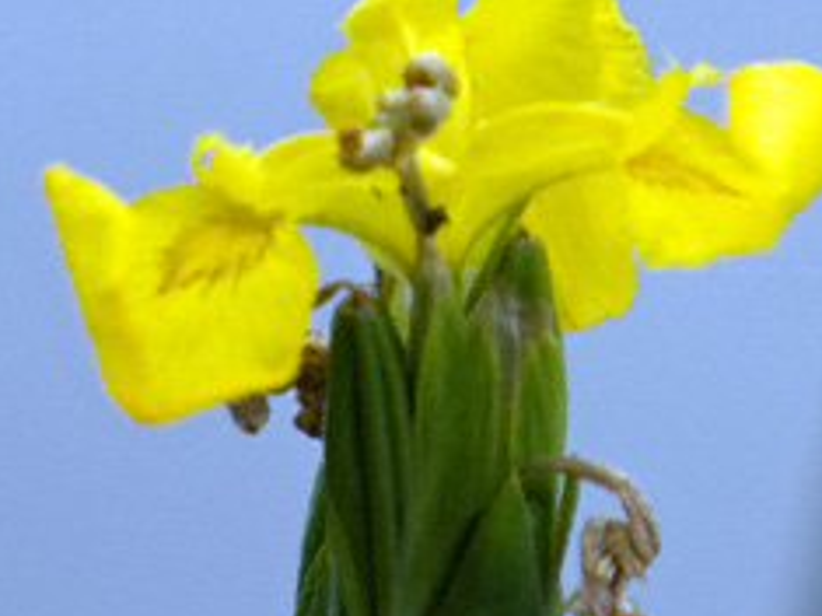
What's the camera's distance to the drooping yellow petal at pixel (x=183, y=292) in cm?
Approx. 38.7 cm

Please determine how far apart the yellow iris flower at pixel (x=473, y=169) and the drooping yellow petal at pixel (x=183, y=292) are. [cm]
Approx. 3.5 cm

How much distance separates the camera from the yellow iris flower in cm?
Approx. 40.2 cm

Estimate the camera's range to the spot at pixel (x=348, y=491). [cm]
Approx. 38.5 cm

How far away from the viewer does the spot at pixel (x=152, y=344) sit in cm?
Approx. 38.2 cm

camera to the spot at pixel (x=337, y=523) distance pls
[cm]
Approx. 38.7 cm

